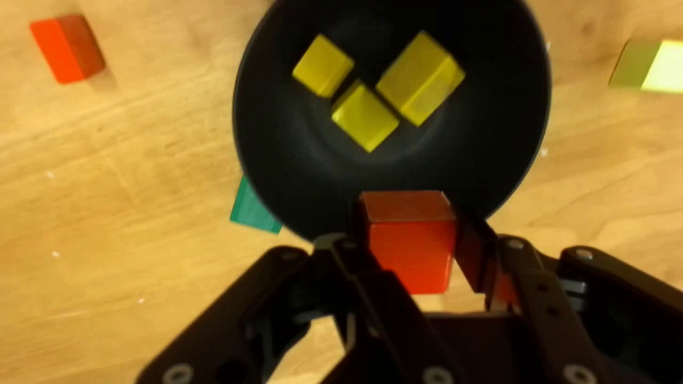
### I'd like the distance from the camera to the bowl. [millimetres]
268

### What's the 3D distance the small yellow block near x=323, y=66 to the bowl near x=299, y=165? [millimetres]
70

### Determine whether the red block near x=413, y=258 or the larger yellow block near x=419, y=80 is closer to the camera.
red block

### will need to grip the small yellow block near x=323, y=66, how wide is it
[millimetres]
28

